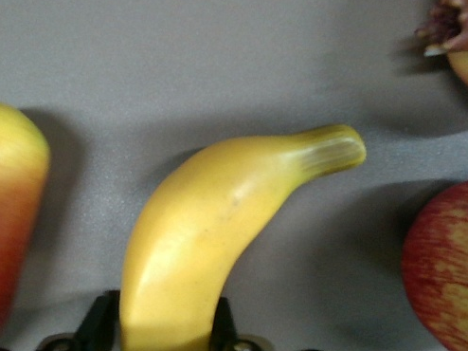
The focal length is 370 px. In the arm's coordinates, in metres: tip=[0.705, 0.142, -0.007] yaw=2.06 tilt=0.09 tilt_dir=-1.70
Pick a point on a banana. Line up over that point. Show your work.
Banana: pixel (209, 234)
Where the gripper would land: (160, 329)
Gap right in the picture ~ 0.023 m
Gap up in the picture ~ 0.050 m
Picture right, in the arm's axes = (cos(yaw), sin(yaw)) = (cos(2.06), sin(2.06)) = (-0.470, 0.883)
Picture up, in the arm's axes = (-sin(yaw), cos(yaw)) = (-0.883, -0.470)
Move = gap right * picture right + gap up * picture up = 0.023 * (-0.470, 0.883) + 0.050 * (-0.883, -0.470) = (-0.055, -0.003) m
Goal = tip + move = (0.705, 0.142) + (-0.055, -0.003) = (0.650, 0.139) m
Length of the move = sqrt((-0.055)**2 + (-0.003)**2) = 0.055 m
Lined up already (within 0.02 m)? 0.055 >= 0.02, so no
